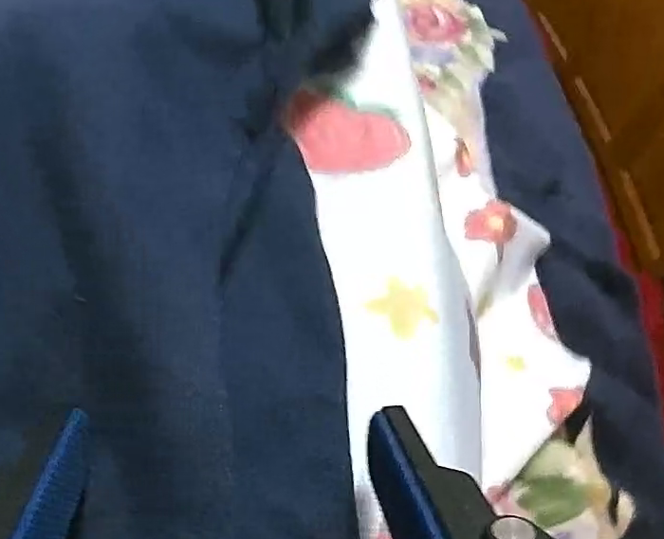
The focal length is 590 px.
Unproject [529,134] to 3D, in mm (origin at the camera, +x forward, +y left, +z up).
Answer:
(662, -235, 154)

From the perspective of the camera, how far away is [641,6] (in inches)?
47.70

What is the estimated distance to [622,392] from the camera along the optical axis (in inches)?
17.61

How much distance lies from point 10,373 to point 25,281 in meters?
0.027

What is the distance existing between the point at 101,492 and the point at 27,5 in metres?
0.160

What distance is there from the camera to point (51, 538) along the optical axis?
0.082 metres

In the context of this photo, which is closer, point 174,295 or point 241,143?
point 174,295

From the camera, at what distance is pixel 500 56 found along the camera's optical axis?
79.2cm

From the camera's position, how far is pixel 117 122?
0.546 feet

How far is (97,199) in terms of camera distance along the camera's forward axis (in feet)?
0.513

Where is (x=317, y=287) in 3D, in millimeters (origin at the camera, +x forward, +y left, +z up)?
(176, 4, -5)

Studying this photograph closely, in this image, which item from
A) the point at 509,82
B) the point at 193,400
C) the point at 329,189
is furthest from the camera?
the point at 509,82

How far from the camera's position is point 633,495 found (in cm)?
40.5

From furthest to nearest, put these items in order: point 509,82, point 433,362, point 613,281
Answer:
point 509,82 → point 613,281 → point 433,362

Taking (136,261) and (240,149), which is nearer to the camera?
(136,261)

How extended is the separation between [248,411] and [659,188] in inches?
50.81

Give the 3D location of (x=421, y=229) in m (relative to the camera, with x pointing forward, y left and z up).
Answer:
(0.200, -0.030, 0.013)

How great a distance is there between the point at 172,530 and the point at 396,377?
0.073 meters

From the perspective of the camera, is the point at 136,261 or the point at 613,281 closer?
the point at 136,261

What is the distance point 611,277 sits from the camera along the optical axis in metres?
0.539

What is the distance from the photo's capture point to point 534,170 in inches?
24.41

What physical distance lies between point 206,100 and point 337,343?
0.090 m

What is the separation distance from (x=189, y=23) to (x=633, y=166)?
4.418 ft
